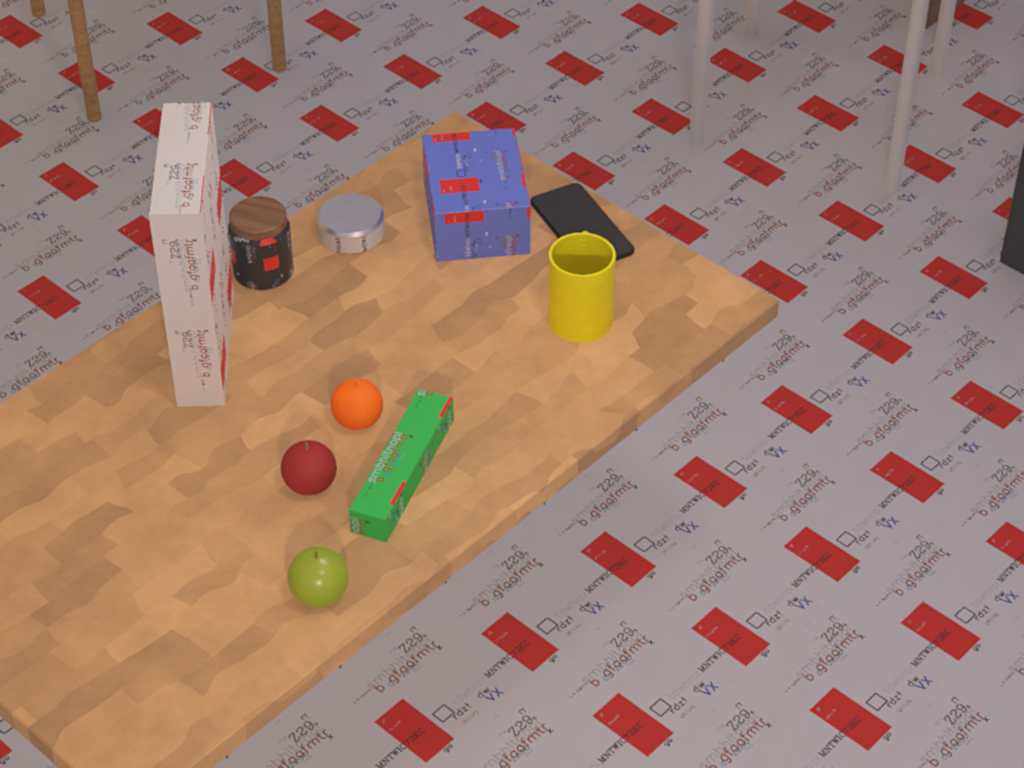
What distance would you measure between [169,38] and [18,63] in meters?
0.302

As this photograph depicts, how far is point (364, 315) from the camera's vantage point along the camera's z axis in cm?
271.8

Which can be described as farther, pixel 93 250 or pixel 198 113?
pixel 93 250

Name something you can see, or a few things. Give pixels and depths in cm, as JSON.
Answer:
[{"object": "mug", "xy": [581, 287], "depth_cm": 262.2}, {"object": "box", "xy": [401, 465], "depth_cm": 248.7}]

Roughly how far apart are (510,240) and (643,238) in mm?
173

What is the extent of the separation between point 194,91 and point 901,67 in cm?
139.3

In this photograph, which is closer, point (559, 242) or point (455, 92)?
point (559, 242)

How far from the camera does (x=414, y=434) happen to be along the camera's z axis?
2.521 metres

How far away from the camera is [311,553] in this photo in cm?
236.6

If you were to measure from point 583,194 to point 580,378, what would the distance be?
1.082 ft

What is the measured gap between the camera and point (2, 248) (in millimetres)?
4029

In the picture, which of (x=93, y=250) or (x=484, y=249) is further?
(x=93, y=250)

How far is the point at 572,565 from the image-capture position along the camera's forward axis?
3.493 meters

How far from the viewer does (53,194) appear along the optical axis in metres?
4.138

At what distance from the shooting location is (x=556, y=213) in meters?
2.842

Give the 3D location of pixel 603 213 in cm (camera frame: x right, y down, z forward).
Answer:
(11.6, -21.7, 284.2)

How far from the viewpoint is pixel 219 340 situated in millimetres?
2565

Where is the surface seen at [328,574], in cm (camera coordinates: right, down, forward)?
(-19.3, 20.1, 235.2)
